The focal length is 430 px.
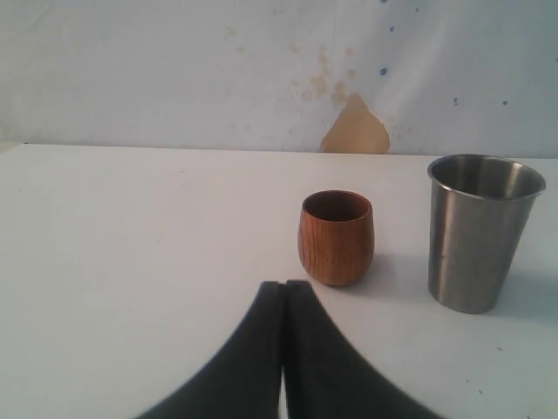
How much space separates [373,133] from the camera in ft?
2.329

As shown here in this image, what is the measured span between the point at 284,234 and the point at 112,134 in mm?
437

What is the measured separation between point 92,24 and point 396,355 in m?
0.654

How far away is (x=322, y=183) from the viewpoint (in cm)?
63.1

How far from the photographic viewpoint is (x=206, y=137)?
756 millimetres

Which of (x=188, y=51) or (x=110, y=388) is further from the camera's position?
(x=188, y=51)

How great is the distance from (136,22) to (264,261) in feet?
1.487

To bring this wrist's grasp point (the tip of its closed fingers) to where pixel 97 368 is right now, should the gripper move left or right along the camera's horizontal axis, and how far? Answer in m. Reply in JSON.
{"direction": "left", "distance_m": 0.142}

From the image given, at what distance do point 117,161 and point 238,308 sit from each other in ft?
1.425

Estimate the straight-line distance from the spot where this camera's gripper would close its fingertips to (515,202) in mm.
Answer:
267

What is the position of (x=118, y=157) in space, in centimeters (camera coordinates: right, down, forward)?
(-27.2, -5.6, 73.6)

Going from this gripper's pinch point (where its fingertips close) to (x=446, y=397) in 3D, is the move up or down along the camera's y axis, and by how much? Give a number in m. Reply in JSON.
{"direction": "down", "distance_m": 0.114}

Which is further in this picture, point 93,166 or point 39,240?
point 93,166

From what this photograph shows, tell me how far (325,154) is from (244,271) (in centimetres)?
34.6

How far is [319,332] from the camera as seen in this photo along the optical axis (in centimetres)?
8.7

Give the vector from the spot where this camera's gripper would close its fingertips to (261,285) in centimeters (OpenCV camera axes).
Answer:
(-1.8, 6.1, 30.1)

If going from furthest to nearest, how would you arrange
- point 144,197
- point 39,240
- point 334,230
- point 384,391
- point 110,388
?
point 144,197
point 39,240
point 334,230
point 110,388
point 384,391

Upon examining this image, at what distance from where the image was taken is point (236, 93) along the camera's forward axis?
0.710 m

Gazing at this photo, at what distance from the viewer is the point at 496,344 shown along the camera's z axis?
0.348m

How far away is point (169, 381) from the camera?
0.326m

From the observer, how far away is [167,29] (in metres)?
0.676

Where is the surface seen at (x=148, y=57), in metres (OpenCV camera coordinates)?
(-0.210, -0.216, 0.702)

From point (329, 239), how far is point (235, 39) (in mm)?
415

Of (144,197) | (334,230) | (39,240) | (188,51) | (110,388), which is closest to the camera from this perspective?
(110,388)

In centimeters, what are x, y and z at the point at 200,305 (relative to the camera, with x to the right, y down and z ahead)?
(-7.2, 10.7, 39.8)

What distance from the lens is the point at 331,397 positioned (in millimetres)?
65

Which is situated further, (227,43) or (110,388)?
(227,43)
